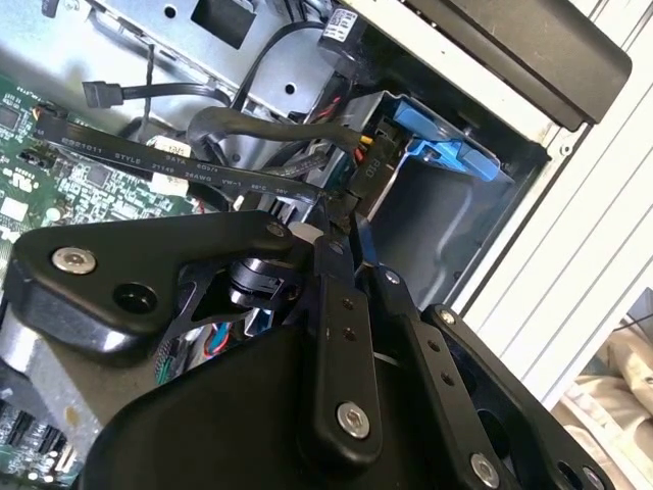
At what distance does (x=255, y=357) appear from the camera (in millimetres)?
77

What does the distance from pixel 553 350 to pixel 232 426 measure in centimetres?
42.1

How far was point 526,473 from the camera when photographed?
0.077 m

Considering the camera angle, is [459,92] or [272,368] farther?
[459,92]

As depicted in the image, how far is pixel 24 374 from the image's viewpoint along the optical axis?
7.0cm

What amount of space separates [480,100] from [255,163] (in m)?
0.184

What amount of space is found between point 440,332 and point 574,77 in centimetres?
11.0

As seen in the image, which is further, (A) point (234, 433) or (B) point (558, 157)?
(B) point (558, 157)

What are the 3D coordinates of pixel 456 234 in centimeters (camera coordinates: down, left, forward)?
(-0.5, -6.4, 19.6)

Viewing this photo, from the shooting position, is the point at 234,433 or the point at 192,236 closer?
the point at 234,433

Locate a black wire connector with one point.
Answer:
(372,168)

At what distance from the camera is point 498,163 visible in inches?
6.39

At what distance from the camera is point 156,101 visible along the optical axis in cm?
26.6

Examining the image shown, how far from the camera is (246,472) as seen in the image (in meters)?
0.056

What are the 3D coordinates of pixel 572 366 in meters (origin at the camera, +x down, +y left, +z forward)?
(0.126, -0.254, 0.409)

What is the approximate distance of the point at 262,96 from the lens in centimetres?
19.4

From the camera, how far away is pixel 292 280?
111mm
